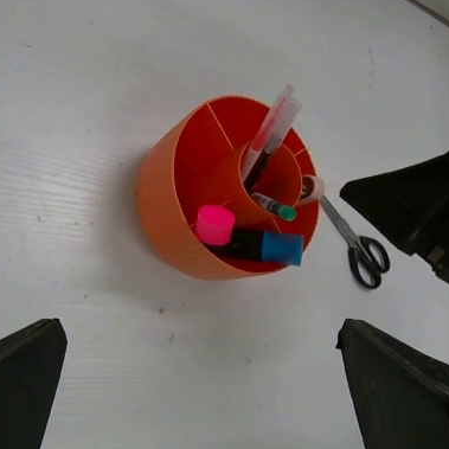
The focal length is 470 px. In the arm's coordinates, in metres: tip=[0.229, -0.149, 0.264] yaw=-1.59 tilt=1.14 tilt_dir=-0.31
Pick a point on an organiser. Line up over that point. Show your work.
Organiser: pixel (191, 170)
Going straight down, the gripper lands at: (38, 346)
Offset right in the picture ≈ 0.110 m
Offset up in the picture ≈ 0.154 m
Picture right, in the arm's axes = (cos(yaw), sin(yaw)) = (cos(-1.59), sin(-1.59)) = (-0.019, -1.000)
Picture up, in the arm's axes = (-sin(yaw), cos(yaw)) = (1.000, -0.019)
Move = offset right × picture right + offset up × picture up = 0.110 × (-0.019, -1.000) + 0.154 × (1.000, -0.019) = (0.152, -0.113) m
Goal = tip + move = (0.229, -0.149) + (0.152, -0.113) = (0.381, -0.262) m
Distance to move = √(0.152² + (-0.113)²) = 0.189 m
Lined up before the move (within 0.02 m)? 0.189 ≥ 0.02, so no
